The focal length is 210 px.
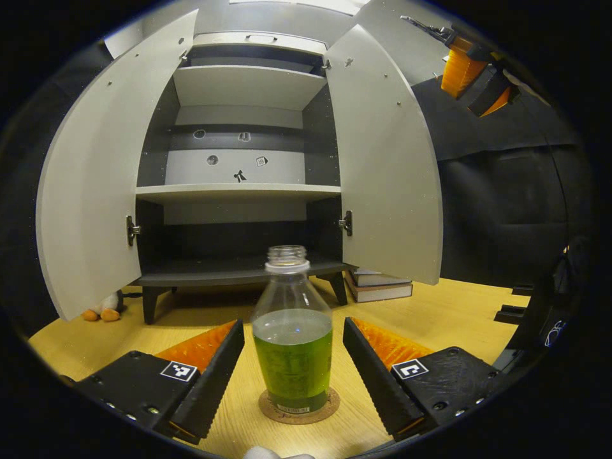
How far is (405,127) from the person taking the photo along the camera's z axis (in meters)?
0.27

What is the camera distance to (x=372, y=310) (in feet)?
1.46

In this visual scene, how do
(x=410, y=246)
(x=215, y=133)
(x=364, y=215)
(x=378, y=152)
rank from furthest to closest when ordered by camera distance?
1. (x=215, y=133)
2. (x=364, y=215)
3. (x=378, y=152)
4. (x=410, y=246)

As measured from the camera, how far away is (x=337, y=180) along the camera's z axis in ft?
1.65

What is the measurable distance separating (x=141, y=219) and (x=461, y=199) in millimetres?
1432

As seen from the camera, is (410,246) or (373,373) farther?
(410,246)

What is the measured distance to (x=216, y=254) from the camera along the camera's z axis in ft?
1.91

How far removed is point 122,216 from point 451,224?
4.495 feet

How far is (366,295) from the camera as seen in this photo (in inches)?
19.74

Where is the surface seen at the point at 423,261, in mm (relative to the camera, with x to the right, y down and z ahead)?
(177, 53, 266)

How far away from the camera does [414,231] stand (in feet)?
0.94

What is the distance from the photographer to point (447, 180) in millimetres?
959

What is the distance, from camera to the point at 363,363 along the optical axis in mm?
94

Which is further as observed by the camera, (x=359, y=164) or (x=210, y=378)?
(x=359, y=164)

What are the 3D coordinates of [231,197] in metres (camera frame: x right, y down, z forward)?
(-0.182, -0.088, 0.468)

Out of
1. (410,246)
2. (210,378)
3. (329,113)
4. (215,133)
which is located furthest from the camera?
(215,133)

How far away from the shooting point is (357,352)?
0.353 ft

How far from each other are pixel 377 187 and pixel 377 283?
0.31 metres

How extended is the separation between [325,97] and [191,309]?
2.604 ft

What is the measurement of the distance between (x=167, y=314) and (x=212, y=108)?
0.77 meters

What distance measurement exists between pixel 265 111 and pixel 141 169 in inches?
21.24

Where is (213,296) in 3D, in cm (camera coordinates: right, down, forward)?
(-26.9, 22.4, 52.2)
